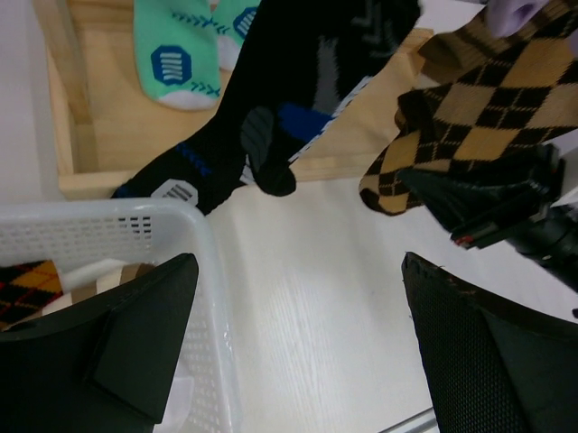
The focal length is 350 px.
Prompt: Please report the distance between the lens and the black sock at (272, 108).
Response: ~22.6 cm

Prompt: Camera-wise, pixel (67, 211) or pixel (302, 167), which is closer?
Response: Pixel (67, 211)

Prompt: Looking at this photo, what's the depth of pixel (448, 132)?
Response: ~32.4 cm

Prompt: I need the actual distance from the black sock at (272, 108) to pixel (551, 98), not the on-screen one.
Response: ~21.1 cm

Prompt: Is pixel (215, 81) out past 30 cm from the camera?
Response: Yes

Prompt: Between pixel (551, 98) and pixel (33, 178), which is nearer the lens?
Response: Pixel (551, 98)

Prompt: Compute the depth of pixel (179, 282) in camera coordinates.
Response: ~12.9 cm

